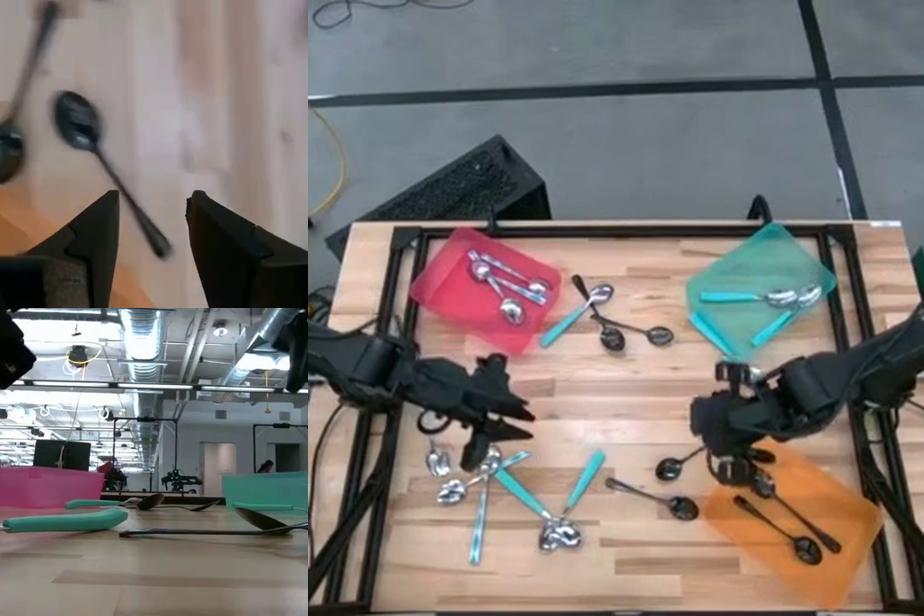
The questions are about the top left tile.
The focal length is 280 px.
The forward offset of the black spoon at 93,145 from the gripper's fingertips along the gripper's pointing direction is 14 centimetres.
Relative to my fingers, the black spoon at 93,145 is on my left.
